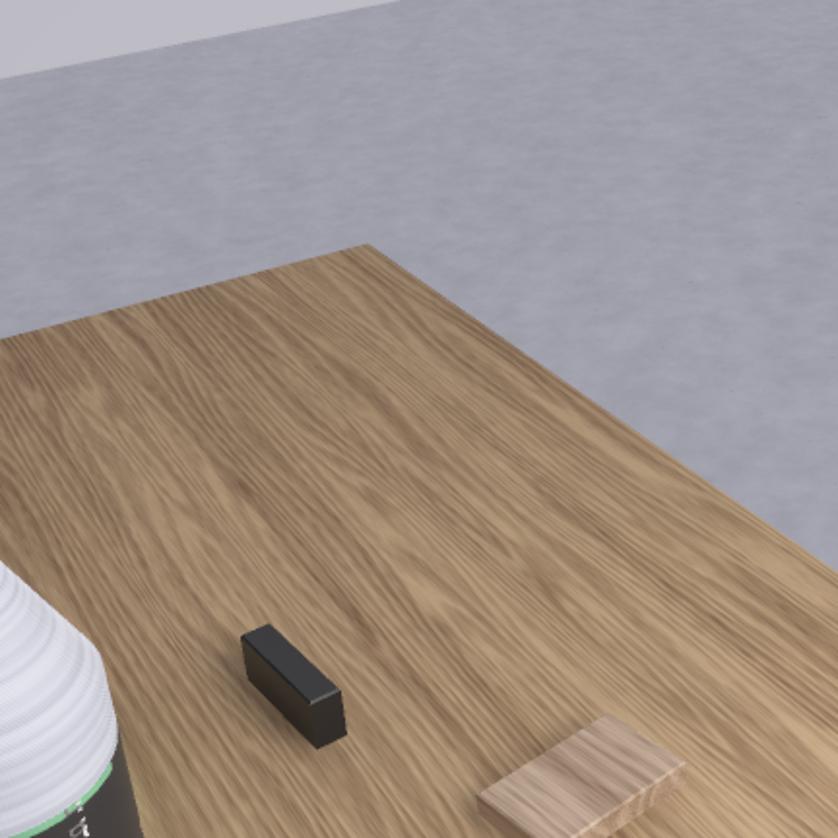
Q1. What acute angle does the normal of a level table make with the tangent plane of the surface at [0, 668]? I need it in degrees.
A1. 28

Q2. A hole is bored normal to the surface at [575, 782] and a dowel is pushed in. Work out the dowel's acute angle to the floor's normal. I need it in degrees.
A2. 0

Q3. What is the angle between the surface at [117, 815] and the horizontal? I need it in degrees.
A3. 90

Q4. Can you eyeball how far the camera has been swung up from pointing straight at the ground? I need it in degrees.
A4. 62

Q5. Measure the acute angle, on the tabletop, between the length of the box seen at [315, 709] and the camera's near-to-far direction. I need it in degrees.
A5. 31

